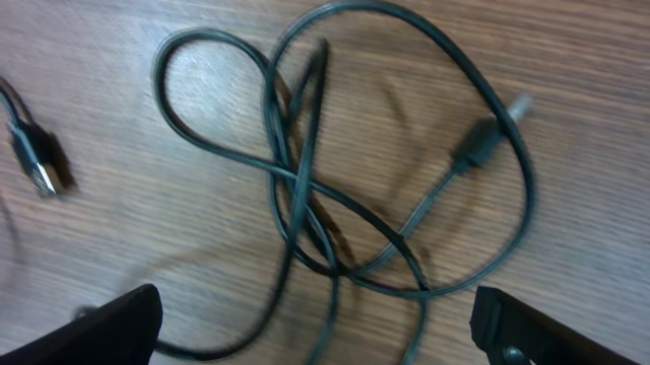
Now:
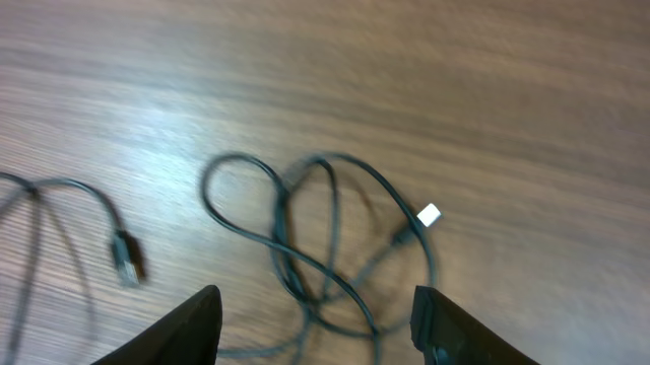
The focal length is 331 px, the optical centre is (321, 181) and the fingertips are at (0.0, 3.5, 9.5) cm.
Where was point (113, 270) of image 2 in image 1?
[26, 177]
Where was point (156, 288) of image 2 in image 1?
[85, 200]
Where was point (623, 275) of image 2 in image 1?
out of view
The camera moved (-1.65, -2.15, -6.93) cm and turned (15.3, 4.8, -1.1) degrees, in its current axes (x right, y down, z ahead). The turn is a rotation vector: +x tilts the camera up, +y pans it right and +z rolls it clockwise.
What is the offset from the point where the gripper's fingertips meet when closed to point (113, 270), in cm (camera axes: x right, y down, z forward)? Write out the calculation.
Same point in image 1: (26, 177)
Lens distortion: small
Without the rotation = (26, 177) rotated by (-15.3, -4.8, 1.1) degrees = (-40, 264)
Disparity in x = -40 - 113 = -153 px
Pixels from centre = -40 - 321 = -361 px
Depth = (focal length * move right - pixels from centre * move ahead) / disparity = (331 * (-1.65) - (-361) * (-6.93)) / (-153) = (-546.15 - 2501.73) / (-153) = -3047.88 / (-153) = 19.9 cm
Right of the camera: about -12.7 cm
Down from the camera: about 5.4 cm
From the fingertips = (right, down, depth) - fingertips = (-12.7, 5.4, 19.9) - (0.0, 3.5, 9.5) = (-12.7, 1.9, 10.4) cm
Is that point where the fingertips would close? no
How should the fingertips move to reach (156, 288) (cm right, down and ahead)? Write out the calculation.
Same point in image 1: (85, 200)
Lens distortion: small
Without the rotation = (85, 200) rotated by (-15.3, -4.8, 1.1) degrees = (25, 291)
Disparity in x = 25 - 156 = -131 px
Pixels from centre = 25 - 321 = -296 px
Depth = (focal length * move right - pixels from centre * move ahead) / disparity = (331 * (-1.65) - (-296) * (-6.93)) / (-131) = (-546.15 - 2051.28) / (-131) = -2597.43 / (-131) = 19.8 cm
Right of the camera: about -10.0 cm
Down from the camera: about 6.5 cm
From the fingertips = (right, down, depth) - fingertips = (-10.0, 6.5, 19.8) - (0.0, 3.5, 9.5) = (-10.0, 3.0, 10.3) cm
Is that point where the fingertips would close? no
